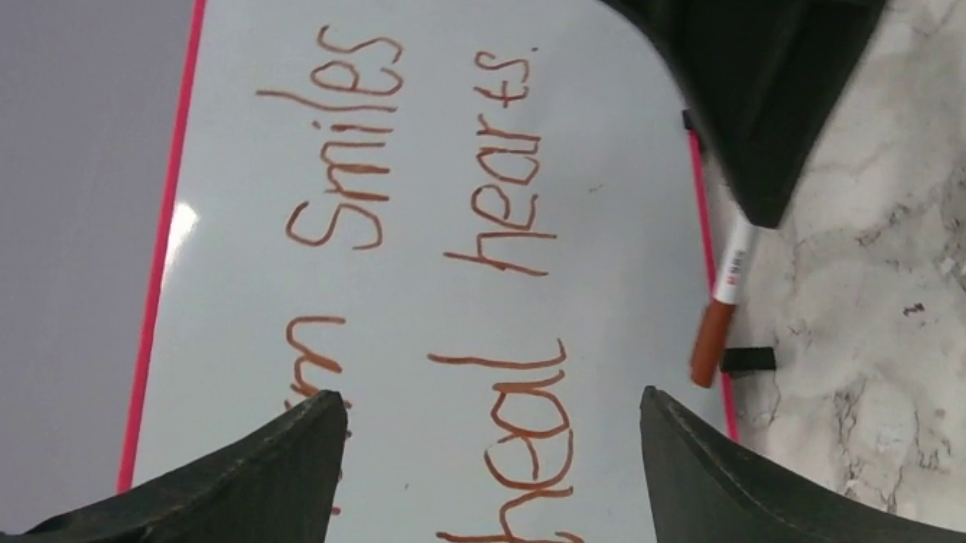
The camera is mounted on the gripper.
(1) How much further along its pointing direction must the tool tip go to reach the level of the whiteboard near (598, 159) (inches)?
Solution: 9.2in
(2) How far do I need to slide sideways to line up with the whiteboard near (598, 159) (inches)?
Solution: right 2.2in
